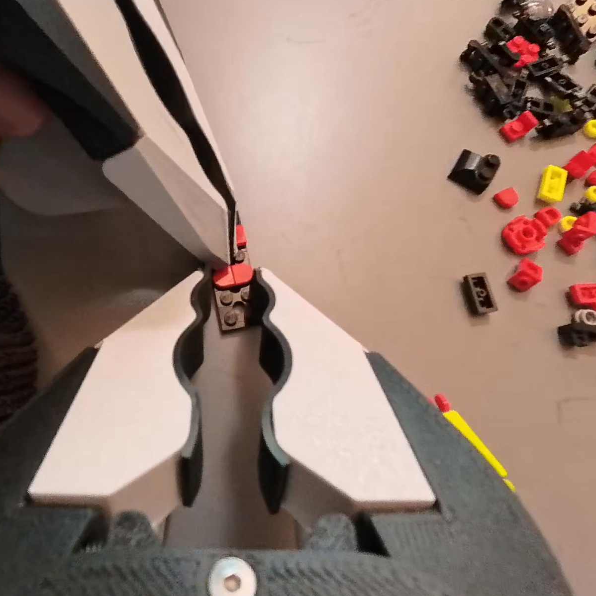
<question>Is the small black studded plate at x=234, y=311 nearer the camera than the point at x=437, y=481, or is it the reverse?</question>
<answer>point at x=437, y=481</answer>
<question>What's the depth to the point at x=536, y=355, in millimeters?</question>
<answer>173</answer>
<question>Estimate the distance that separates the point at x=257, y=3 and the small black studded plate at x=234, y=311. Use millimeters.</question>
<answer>160</answer>
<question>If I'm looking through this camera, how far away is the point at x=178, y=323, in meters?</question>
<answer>0.099</answer>
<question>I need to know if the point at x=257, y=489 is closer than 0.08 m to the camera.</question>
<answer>No</answer>
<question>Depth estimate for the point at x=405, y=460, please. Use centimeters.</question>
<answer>7.3</answer>
